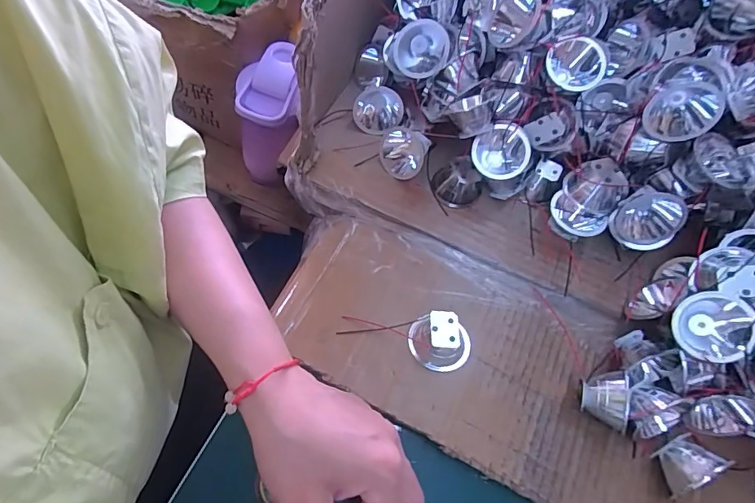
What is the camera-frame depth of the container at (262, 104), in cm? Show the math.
Edges: (271, 44), (271, 182)
True size parallel to the image plane ≈ 16.8 cm
Apparent size = 182 − 44 = 138 px
Focal length ≈ 460 px
Depth = focal length × true size / apparent size = 460 × 16.8 / 138 = 56.0 cm
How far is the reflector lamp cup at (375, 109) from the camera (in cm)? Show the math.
Edges: (352, 109), (404, 109)
True size parallel to the image plane ≈ 4.8 cm
Apparent size = 404 − 352 = 52 px
Depth = focal length × true size / apparent size = 460 × 4.8 / 52 = 42.5 cm
